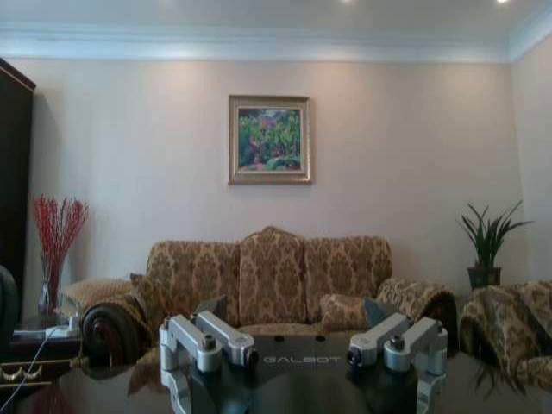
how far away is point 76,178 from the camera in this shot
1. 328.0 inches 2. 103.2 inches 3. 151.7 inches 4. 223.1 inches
2.

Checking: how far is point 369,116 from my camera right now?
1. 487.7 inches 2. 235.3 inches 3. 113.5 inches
3.

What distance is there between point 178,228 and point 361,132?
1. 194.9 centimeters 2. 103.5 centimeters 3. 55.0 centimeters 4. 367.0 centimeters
1.

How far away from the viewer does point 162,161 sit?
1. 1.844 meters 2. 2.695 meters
2.

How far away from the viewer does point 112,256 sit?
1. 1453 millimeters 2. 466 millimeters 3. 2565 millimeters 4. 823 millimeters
3.

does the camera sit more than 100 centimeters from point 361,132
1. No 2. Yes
2.

